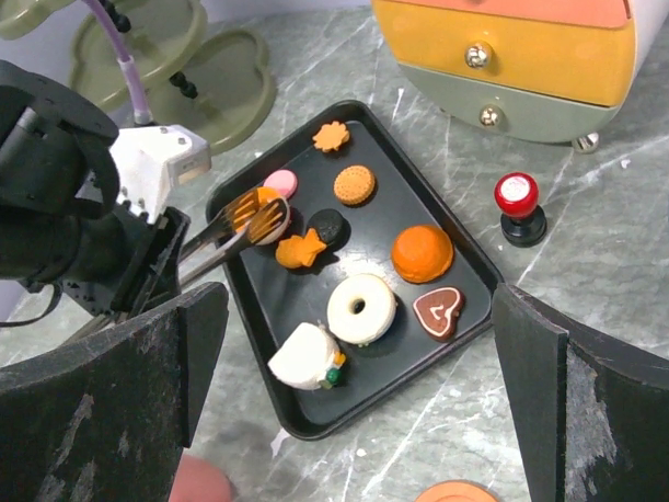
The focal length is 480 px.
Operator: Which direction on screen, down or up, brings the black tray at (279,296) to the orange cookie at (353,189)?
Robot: up
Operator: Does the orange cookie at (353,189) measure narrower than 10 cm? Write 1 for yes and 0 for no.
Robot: 1
